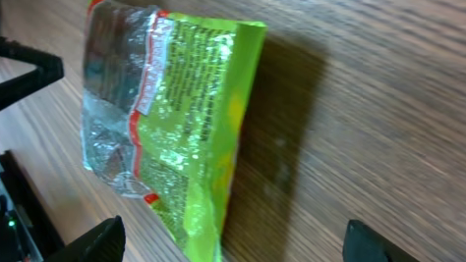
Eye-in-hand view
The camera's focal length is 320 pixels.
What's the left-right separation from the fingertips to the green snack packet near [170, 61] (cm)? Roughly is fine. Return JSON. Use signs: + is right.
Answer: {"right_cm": -3}
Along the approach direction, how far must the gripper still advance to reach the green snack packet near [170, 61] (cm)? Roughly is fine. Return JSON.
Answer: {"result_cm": 7}
